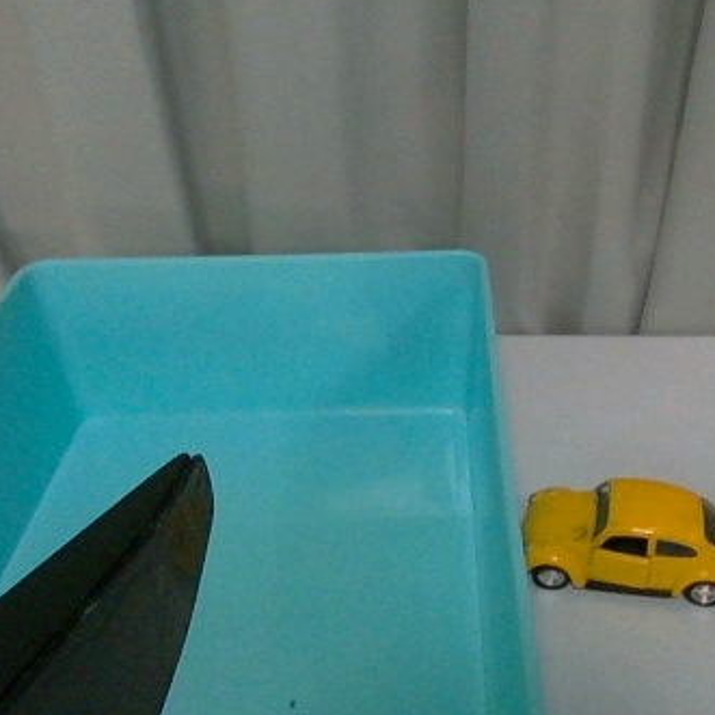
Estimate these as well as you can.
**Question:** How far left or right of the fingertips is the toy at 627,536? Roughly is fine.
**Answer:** 0.06m to the right

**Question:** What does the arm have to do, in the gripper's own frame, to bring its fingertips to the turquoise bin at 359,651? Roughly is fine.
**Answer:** 0.05m to the left, 0.25m down and 0.16m forward

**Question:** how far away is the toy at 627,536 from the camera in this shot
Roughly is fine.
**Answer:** 0.38m

